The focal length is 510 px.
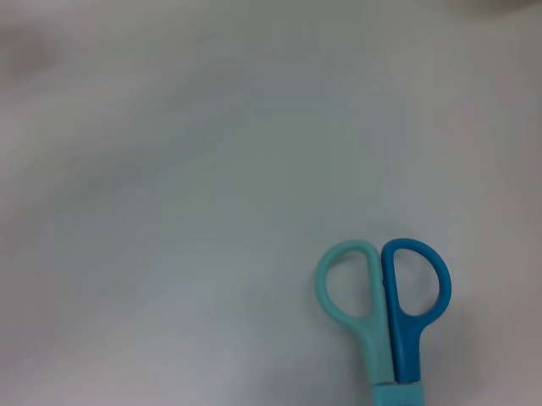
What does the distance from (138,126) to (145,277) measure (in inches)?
2.87

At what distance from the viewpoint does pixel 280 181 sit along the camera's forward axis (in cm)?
23.3

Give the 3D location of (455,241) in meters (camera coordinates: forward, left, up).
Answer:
(0.224, -0.077, -0.016)

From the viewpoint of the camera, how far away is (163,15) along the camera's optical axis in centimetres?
26.4

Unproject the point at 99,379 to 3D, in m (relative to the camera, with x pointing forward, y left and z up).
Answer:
(0.205, 0.070, -0.070)

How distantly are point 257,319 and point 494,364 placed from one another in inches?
3.81

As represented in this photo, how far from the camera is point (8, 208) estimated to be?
22.9cm

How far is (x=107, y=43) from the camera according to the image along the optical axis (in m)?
0.258

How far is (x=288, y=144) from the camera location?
240 millimetres

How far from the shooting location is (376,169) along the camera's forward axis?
235 mm

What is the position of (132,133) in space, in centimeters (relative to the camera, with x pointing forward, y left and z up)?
(24.1, 6.8, 3.3)

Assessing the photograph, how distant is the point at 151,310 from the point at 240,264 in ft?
0.136

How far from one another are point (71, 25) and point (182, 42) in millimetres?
57

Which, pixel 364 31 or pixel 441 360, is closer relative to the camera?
pixel 441 360

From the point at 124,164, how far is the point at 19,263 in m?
0.061

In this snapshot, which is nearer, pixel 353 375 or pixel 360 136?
pixel 353 375

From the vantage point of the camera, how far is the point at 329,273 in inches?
8.62

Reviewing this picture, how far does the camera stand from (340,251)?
21.7 centimetres

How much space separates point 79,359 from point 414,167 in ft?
0.542

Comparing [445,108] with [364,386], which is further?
[445,108]

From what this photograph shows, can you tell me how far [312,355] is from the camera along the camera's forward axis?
0.207m
